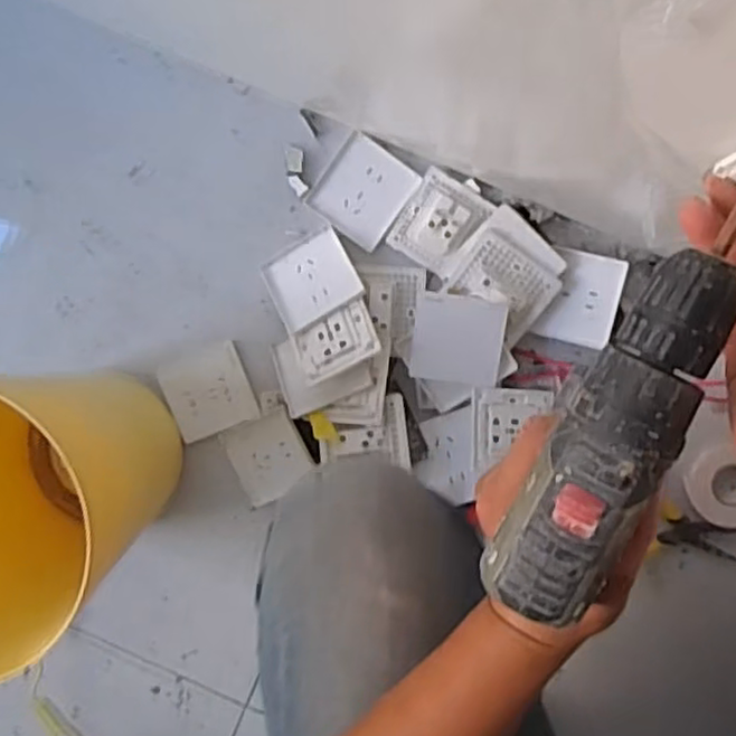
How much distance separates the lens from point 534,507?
330 millimetres

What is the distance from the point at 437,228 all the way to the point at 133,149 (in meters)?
0.323

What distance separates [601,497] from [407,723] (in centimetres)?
17.0

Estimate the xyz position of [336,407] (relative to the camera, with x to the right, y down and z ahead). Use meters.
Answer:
(-0.031, 0.039, 0.748)

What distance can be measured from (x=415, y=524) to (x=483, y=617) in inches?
3.53

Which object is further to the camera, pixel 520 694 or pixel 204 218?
pixel 204 218

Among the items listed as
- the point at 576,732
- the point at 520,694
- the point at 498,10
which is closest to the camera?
the point at 520,694

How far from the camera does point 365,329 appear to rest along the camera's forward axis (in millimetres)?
725

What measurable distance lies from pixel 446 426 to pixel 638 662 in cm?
30.8

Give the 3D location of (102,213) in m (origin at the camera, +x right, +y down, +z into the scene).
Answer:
(-0.272, -0.159, 0.788)

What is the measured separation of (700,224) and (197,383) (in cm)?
56.0

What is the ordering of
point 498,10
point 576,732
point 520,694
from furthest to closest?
point 576,732 → point 498,10 → point 520,694

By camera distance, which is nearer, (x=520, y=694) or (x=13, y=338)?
(x=520, y=694)

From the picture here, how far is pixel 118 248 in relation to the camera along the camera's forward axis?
2.602 feet

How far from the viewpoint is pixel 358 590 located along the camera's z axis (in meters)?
0.463

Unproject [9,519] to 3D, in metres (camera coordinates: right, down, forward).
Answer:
(-0.355, 0.150, 0.762)

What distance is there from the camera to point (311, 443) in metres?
0.759

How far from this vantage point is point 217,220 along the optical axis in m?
0.785

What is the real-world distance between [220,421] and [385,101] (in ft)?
1.174

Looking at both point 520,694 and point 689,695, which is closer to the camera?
point 520,694

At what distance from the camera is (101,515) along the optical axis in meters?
0.792

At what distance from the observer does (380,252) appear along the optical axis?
0.768 meters

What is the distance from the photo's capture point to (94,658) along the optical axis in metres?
0.837
